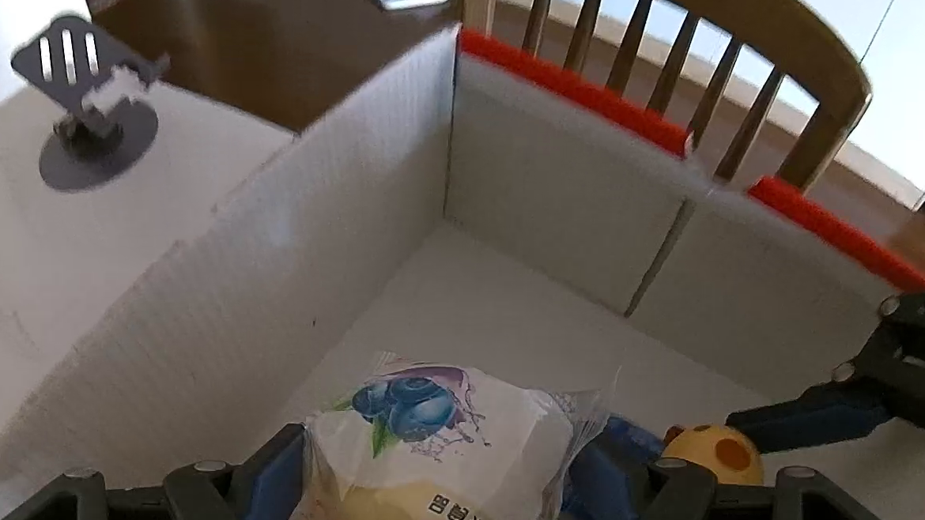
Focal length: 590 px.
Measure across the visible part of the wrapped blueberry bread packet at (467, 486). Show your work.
Physical size ≈ 5.8 cm
Edges: (308, 441), (559, 512)
Size in pixels = √((559 − 308)² + (512 − 441)²) = 261 px
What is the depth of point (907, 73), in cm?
118.0
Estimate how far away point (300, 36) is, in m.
1.686
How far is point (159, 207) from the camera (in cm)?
29.1
